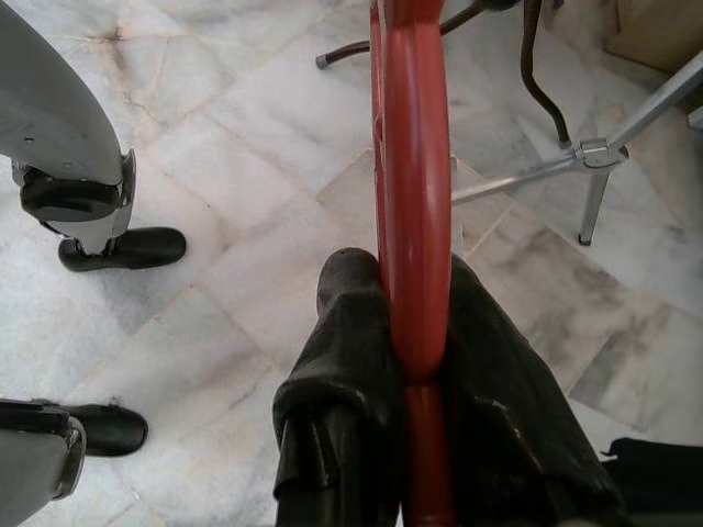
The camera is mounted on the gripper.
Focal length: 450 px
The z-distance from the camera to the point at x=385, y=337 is 2.5 inches.
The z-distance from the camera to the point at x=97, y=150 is 14.1 inches.
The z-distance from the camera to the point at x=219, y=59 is 34.9 inches.
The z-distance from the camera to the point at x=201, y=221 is 30.8 inches.
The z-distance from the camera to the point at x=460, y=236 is 35.9 inches.
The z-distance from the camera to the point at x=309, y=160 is 34.4 inches.
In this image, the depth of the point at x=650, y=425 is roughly 35.8 inches.
